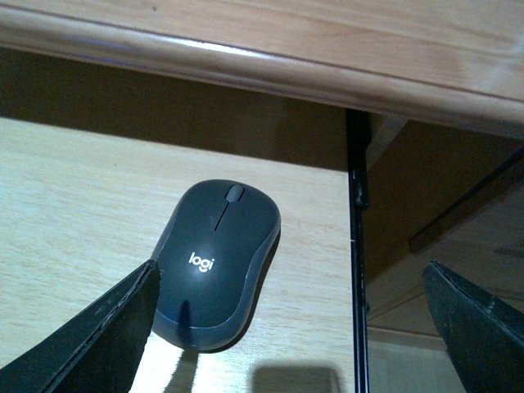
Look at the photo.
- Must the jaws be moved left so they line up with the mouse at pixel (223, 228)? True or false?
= True
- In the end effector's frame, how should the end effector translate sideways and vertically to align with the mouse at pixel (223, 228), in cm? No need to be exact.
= 3 to the left; 3 down
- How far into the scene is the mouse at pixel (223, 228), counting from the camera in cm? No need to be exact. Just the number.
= 17
